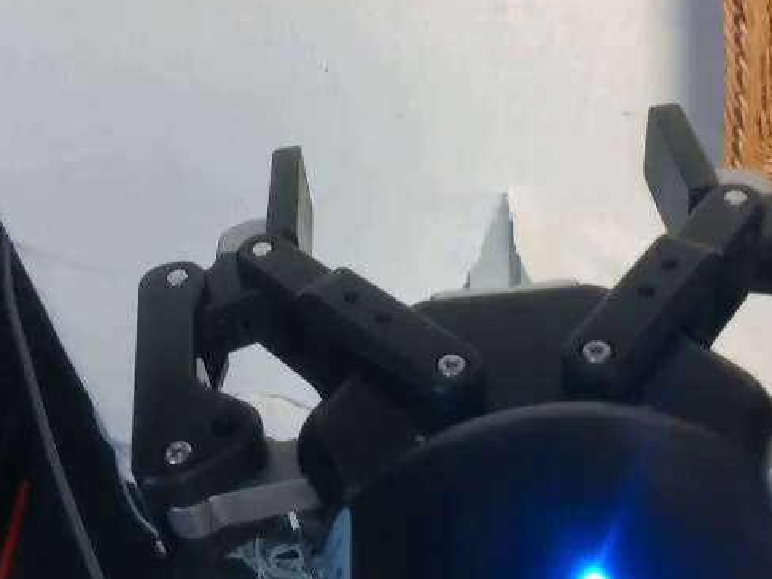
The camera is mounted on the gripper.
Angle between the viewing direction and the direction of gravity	47°
